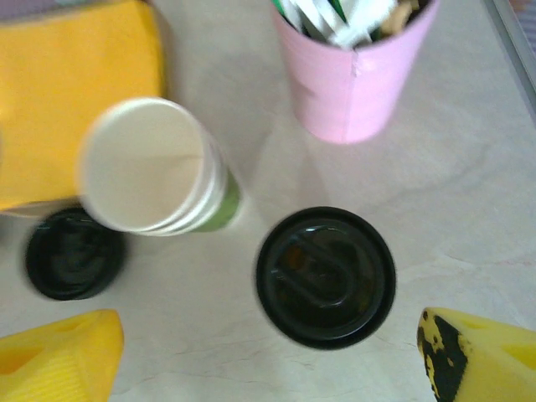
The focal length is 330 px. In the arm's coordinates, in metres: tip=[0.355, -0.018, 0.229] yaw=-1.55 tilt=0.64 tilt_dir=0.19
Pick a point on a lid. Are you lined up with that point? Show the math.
Lid: pixel (327, 278)
Where the gripper would land, going straight down: (292, 291)
Offset right in the image ≈ 0.021 m
Offset up in the image ≈ 0.008 m
Image right, in the arm's axes = (cos(yaw), sin(yaw)) = (cos(-1.55), sin(-1.55)) = (0.021, -1.000)
Image up, in the arm's axes = (-sin(yaw), cos(yaw)) = (1.000, 0.021)
Move = offset right * image right + offset up * image up = 0.021 * (0.021, -1.000) + 0.008 * (1.000, 0.021) = (0.008, -0.021) m
Target = tip + move = (0.355, -0.018) + (0.008, -0.021) = (0.363, -0.039) m
Length of the move = sqrt(0.008^2 + (-0.021)^2) = 0.022 m
Lined up (within 0.02 m)? 0.022 >= 0.02, so no
